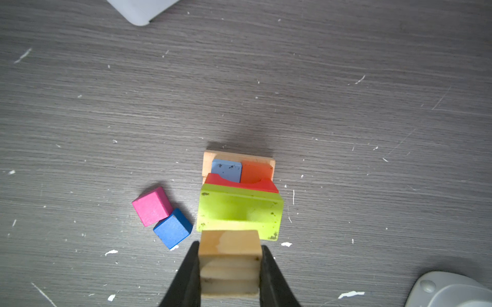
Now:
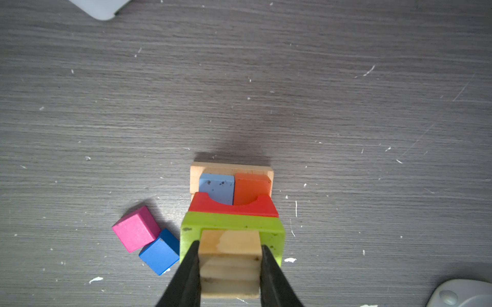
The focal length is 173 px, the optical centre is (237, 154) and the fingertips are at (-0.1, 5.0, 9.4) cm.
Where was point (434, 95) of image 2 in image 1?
[416, 103]
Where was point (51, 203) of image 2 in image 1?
[79, 179]
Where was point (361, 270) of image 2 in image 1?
[350, 257]
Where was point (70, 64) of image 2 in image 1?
[107, 60]
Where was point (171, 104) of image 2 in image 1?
[190, 99]
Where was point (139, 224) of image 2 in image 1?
[155, 201]
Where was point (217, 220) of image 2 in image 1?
[228, 190]
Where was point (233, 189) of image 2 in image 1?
[240, 172]
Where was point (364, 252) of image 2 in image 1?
[352, 240]
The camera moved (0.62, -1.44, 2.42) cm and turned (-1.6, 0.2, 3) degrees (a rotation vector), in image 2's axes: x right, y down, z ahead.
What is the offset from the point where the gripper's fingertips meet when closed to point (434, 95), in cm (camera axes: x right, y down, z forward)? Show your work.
Match in image 1: (416, 103)
Lens distortion: small
Corrected for the turn = (416, 103) rotated by (1.6, -0.2, -3) degrees = (413, 89)
Parallax in x = 413 - 434 = -21 px
Pixels from centre = 413 - 237 = 176 px
Depth = (focal length × move right - pixels from centre × move ahead) / parallax = (173 × 0.62 - 176 × 2.42) / (-21) = (107.26 - 425.92) / (-21) = -318.66 / (-21) = 15.2 cm
Right of the camera ≈ 17.4 cm
Down from the camera ≈ -4.9 cm
Offset = (right, down, depth) - fingertips = (17.4, -4.9, 15.2) - (-0.1, 5.0, 9.4) = (17.5, -9.9, 5.8) cm
Is that point where the fingertips would close? no
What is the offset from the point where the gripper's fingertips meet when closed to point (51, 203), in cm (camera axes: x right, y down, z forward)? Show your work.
Match in image 1: (79, 179)
Lens distortion: small
Corrected for the turn = (79, 179) rotated by (1.6, -0.2, -3) degrees = (80, 182)
Parallax in x = 80 - 51 = 29 px
Pixels from centre = 80 - 237 = -157 px
Depth = (focal length × move right - pixels from centre × move ahead) / parallax = (173 × 0.62 - (-157) × 2.42) / 29 = (107.26 - (-379.94)) / 29 = 487.2 / 29 = 16.8 cm
Right of the camera ≈ -18.2 cm
Down from the camera ≈ 4.5 cm
Offset = (right, down, depth) - fingertips = (-18.2, 4.5, 16.8) - (-0.1, 5.0, 9.4) = (-18.1, -0.5, 7.4) cm
Is that point where the fingertips would close? no
